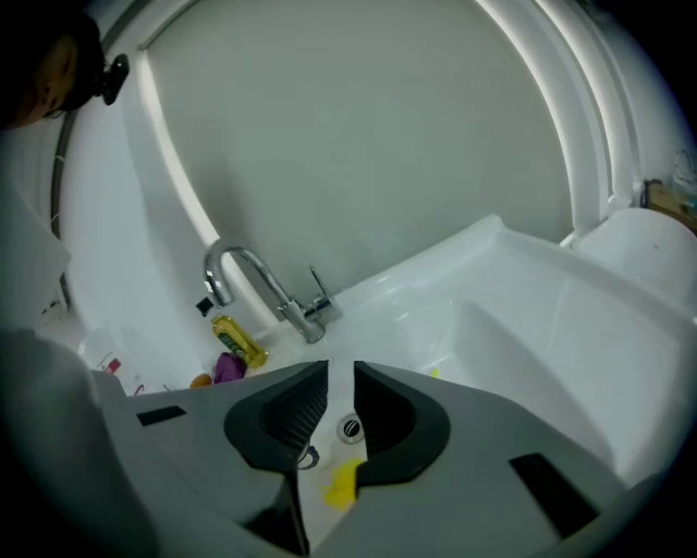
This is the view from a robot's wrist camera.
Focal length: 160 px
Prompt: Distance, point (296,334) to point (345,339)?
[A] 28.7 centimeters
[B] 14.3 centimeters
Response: B

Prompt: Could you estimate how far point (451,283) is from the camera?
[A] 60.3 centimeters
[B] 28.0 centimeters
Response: B

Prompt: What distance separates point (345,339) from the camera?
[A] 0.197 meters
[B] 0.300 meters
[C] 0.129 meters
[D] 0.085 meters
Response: B

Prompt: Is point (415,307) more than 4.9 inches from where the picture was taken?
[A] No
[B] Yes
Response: B

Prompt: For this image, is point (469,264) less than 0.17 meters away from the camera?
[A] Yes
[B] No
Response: B

